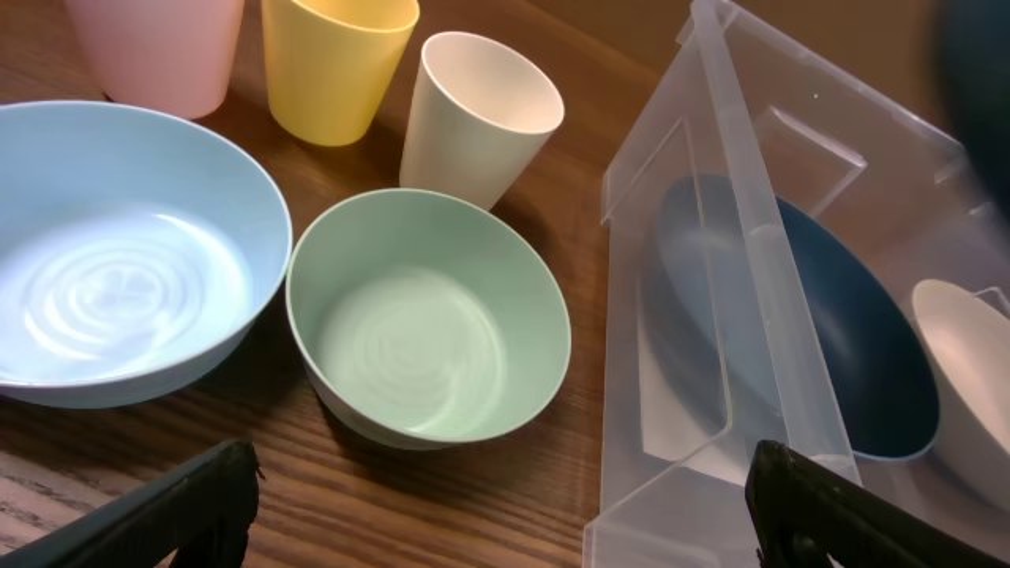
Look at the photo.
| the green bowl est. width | 114 mm |
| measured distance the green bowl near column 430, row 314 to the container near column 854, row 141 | 330 mm |
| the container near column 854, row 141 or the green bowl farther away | The container |
